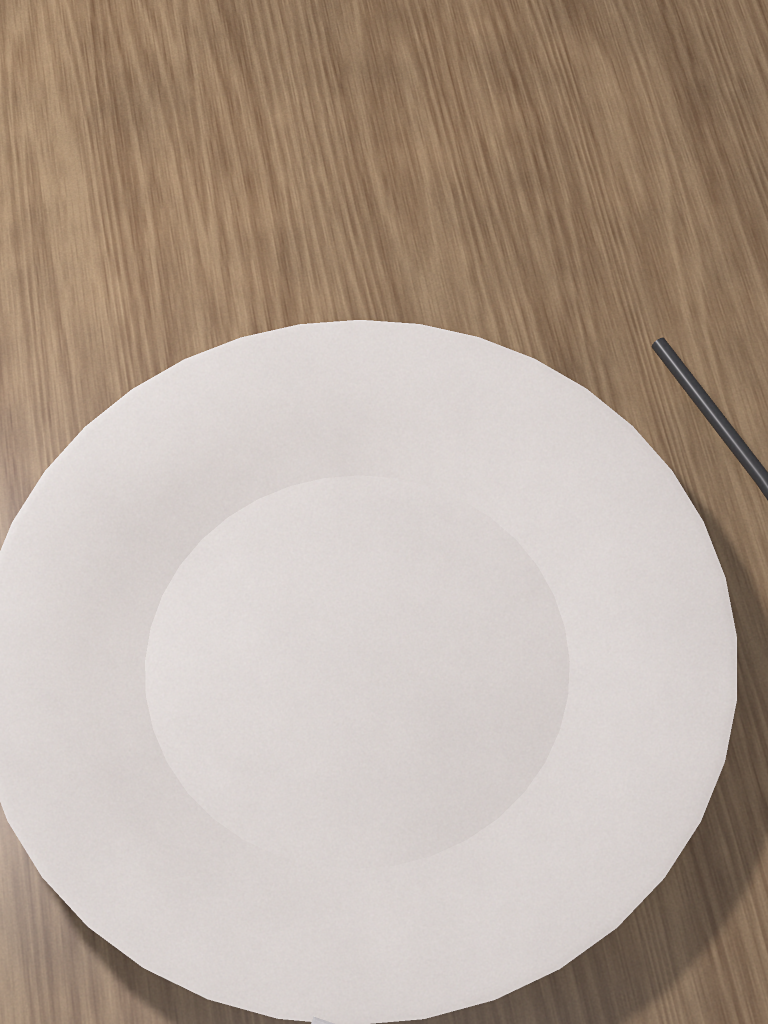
Depth to point (x=240, y=657), please.
58.4 centimetres from the camera.
What's the camera depth reading for the plate at (x=359, y=672)?
Close to 58.1 centimetres.
Tell me the distance from the viewpoint to point (x=115, y=856).
Estimated at 54.1 centimetres.
Judging from the image, how far is point (x=500, y=896) from the plate at (x=359, y=672)?
About 8.8 centimetres.
